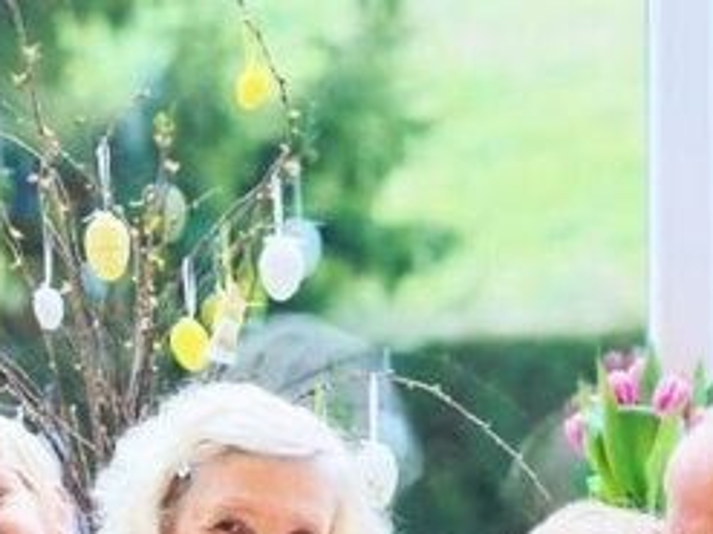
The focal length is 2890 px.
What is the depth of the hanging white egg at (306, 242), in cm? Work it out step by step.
Edges: (289, 217), (315, 271)
Physical size ~ 7.2 cm
Size in pixels = sqrt((315 - 289)**2 + (271 - 217)**2) = 60 px
Depth = focal length * physical size / size in pixels = 2890 * 7.2 / 60 = 346.8 cm
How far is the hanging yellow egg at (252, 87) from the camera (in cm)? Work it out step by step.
Edges: (254, 62), (254, 110)
Physical size ~ 5.8 cm
Size in pixels = 110 - 62 = 48 px
Depth = focal length * physical size / size in pixels = 2890 * 5.8 / 48 = 349.2 cm
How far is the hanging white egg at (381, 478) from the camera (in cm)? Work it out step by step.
Edges: (364, 440), (391, 506)
Physical size ~ 8.4 cm
Size in pixels = sqrt((391 - 364)**2 + (506 - 440)**2) = 71 px
Depth = focal length * physical size / size in pixels = 2890 * 8.4 / 71 = 341.9 cm
